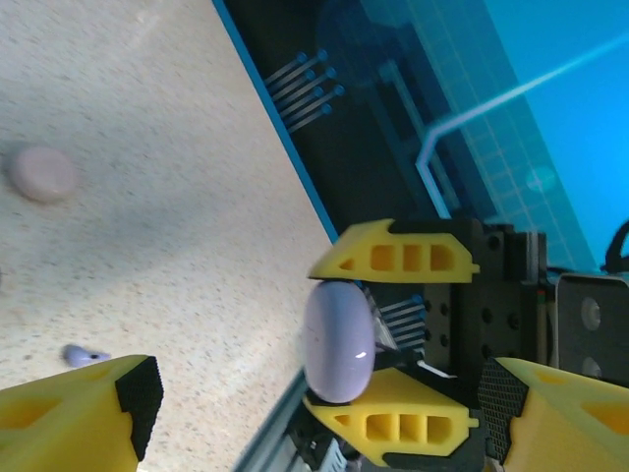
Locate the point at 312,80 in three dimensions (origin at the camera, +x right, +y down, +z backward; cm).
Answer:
(-0.5, -30.5, -75.1)

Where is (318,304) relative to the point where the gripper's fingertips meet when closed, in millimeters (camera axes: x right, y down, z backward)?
(1, -7, -58)

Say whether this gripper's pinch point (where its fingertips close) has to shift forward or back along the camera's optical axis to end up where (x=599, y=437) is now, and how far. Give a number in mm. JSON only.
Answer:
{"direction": "back", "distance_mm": 32}

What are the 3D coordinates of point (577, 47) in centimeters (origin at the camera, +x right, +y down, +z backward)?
(40.7, -29.0, -58.5)

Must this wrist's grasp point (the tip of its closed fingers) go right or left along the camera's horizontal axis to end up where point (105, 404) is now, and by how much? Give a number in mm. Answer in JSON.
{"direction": "left", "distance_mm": 41}

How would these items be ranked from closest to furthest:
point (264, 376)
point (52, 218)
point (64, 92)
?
point (52, 218) → point (64, 92) → point (264, 376)

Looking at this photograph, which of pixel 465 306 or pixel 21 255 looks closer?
pixel 465 306

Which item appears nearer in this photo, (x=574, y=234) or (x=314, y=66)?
(x=574, y=234)

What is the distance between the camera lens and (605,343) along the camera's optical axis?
0.116 meters

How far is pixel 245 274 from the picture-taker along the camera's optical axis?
499 millimetres

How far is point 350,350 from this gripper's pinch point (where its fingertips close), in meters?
0.049

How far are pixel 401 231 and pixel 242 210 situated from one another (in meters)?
0.416

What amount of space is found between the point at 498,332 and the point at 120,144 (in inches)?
15.77

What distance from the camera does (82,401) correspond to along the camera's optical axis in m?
0.069

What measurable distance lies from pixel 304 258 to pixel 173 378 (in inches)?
12.80

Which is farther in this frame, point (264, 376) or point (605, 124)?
point (605, 124)

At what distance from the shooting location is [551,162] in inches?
25.19

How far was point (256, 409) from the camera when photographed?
42.5 cm

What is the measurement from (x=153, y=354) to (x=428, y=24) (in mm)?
659

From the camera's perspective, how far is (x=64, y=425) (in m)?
0.063

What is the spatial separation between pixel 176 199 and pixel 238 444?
0.276 meters

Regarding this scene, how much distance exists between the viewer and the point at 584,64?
0.588m

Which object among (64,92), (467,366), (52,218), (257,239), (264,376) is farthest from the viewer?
(257,239)

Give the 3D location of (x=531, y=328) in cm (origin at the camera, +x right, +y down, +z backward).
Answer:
(8.6, 3.7, -15.1)

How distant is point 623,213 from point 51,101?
805 millimetres

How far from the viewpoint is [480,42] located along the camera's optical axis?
0.631 m

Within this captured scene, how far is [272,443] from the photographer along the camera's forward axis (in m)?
0.424
